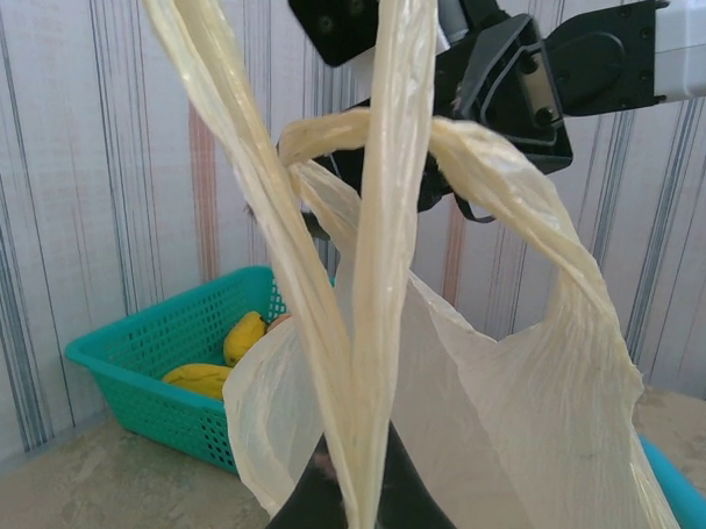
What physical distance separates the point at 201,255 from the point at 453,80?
0.539m

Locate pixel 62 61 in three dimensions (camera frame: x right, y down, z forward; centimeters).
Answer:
(-29.8, -20.9, 45.9)

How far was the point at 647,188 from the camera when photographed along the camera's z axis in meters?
0.646

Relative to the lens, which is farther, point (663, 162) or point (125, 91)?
point (663, 162)

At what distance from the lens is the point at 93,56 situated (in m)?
0.485

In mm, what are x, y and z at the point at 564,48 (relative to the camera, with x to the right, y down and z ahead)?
(131, -134, 278)

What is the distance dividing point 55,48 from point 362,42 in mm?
400

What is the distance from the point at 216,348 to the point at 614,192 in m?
0.632

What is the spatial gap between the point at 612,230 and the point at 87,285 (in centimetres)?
72.1

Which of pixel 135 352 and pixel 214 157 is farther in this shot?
pixel 214 157

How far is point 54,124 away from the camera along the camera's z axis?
0.464 m

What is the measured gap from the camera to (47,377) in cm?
50.0

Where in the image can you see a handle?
(391, 222)

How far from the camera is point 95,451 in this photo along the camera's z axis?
471 millimetres

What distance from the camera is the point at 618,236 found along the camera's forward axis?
26.66 inches

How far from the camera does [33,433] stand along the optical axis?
19.53 inches

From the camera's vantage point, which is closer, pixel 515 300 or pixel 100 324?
pixel 100 324

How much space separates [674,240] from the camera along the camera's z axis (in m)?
0.643
